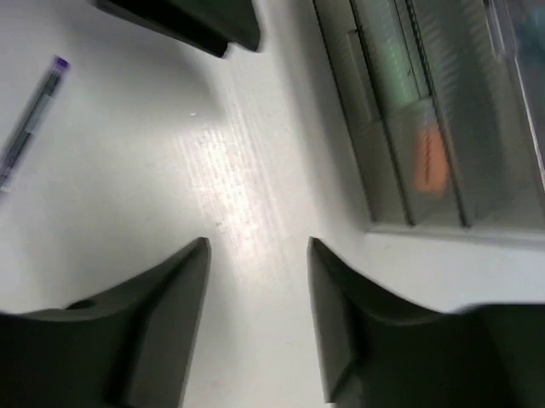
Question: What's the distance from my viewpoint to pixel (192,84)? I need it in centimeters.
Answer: 26.6

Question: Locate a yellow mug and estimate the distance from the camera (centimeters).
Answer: not in frame

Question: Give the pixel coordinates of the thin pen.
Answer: (30,120)

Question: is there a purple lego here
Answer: no

